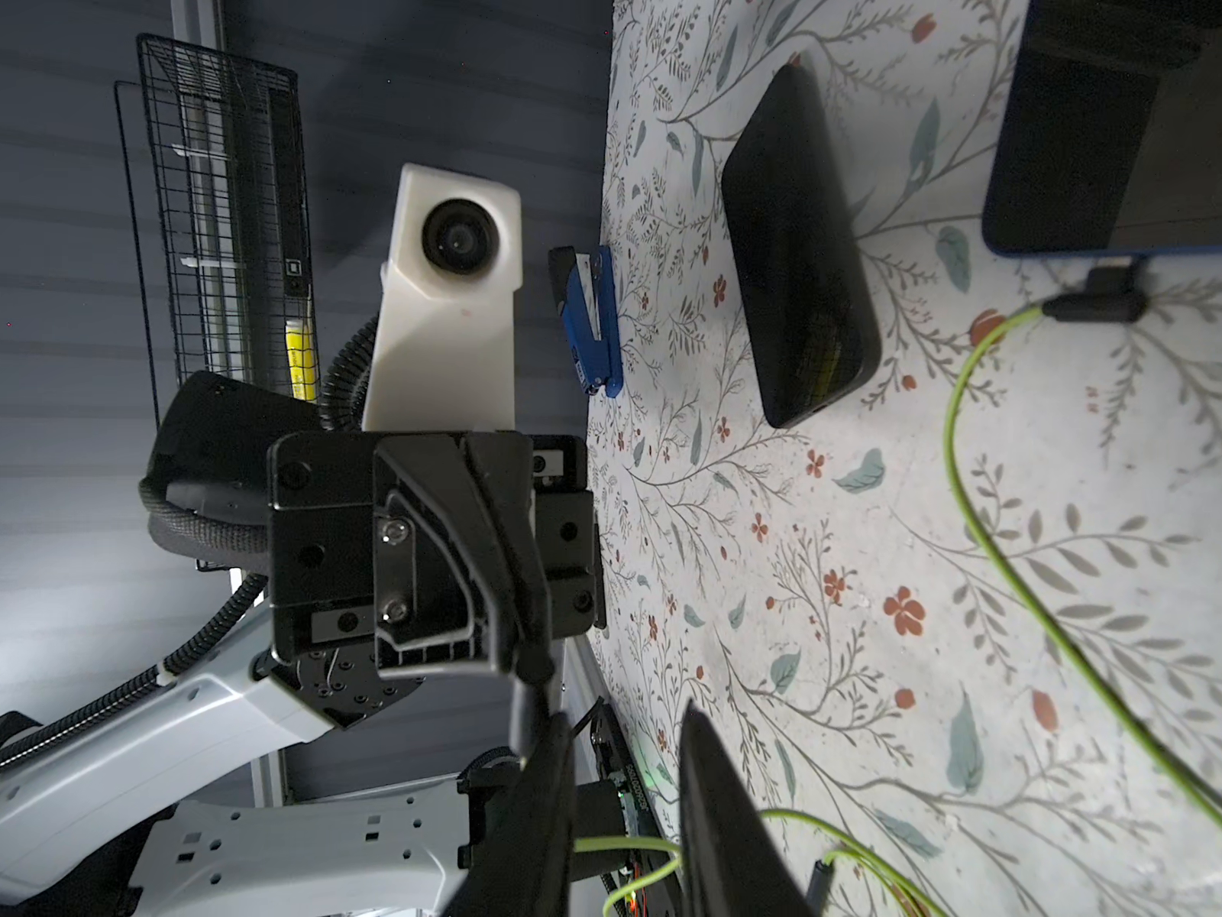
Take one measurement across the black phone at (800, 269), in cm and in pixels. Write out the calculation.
Physical size ≈ 14.9 cm
Opposite edges: (764, 94), (828, 404)
Apparent size = √((828 − 764)² + (404 − 94)²) = 317 px
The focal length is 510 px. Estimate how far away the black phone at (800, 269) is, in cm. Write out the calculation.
Distance = focal length × physical size ÷ apparent size = 510 × 14.9 ÷ 317 = 24.0 cm
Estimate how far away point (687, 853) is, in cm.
8.4
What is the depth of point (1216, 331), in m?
0.109
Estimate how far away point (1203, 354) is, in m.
0.111
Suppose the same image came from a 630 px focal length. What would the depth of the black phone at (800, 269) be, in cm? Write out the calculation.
Distance = focal length × physical size ÷ apparent size = 630 × 14.9 ÷ 317 = 29.6 cm
